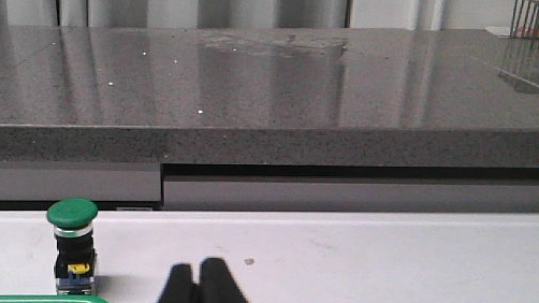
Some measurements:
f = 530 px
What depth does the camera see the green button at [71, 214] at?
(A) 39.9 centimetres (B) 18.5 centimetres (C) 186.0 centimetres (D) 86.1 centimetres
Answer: A
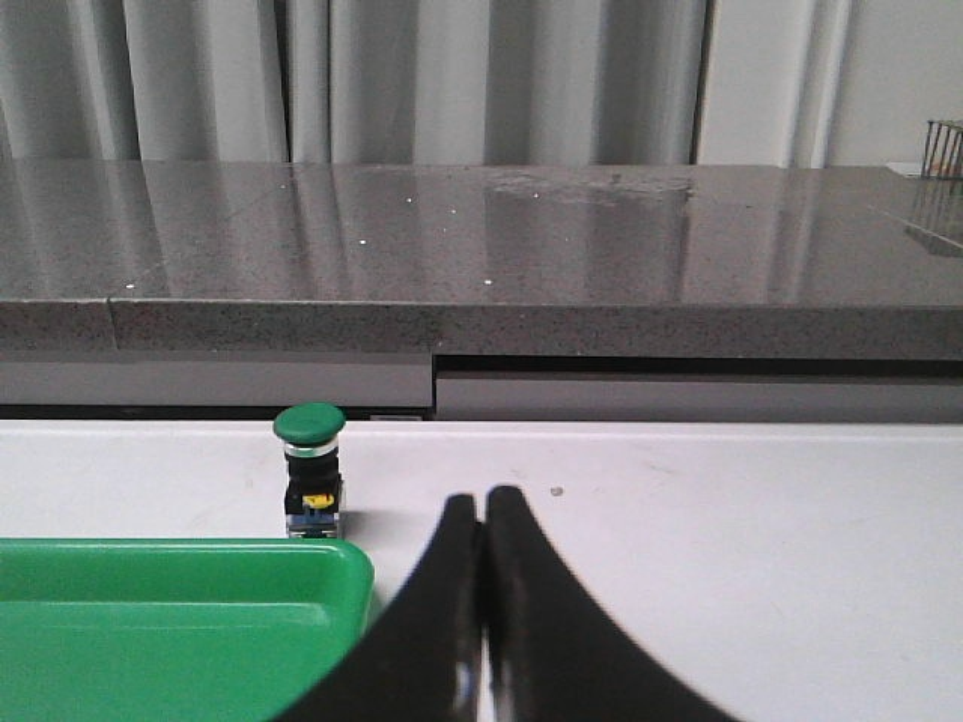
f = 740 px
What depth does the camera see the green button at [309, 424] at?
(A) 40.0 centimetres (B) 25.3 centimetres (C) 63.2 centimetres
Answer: A
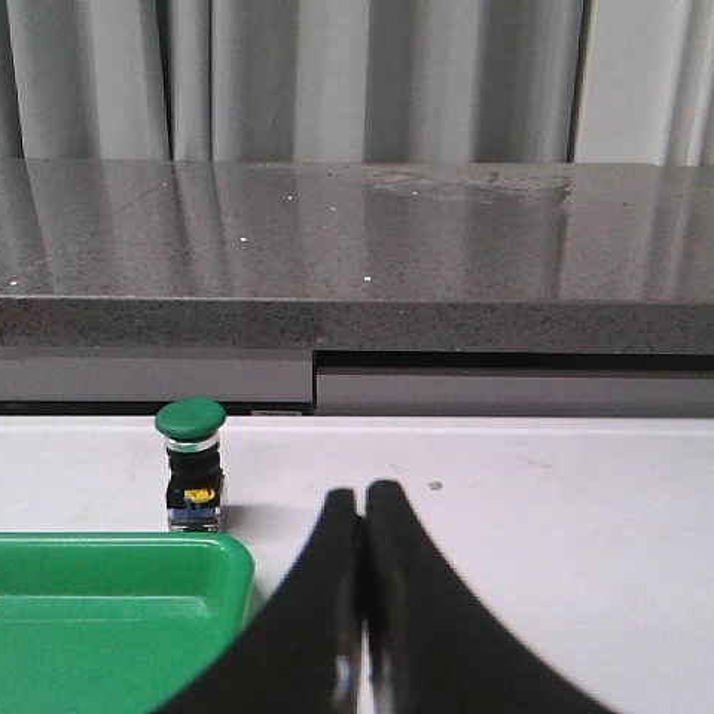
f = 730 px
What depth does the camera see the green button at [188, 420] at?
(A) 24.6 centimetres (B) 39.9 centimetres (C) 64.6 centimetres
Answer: B
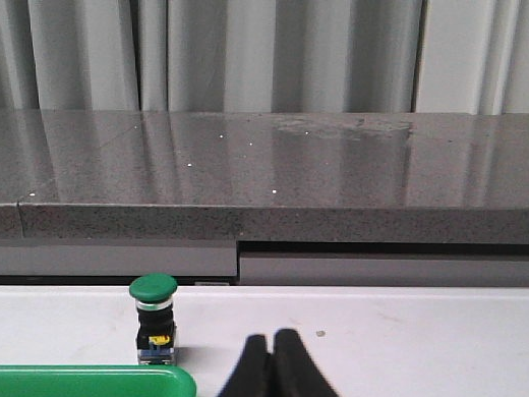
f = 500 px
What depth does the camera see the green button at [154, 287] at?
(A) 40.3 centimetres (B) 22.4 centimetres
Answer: A
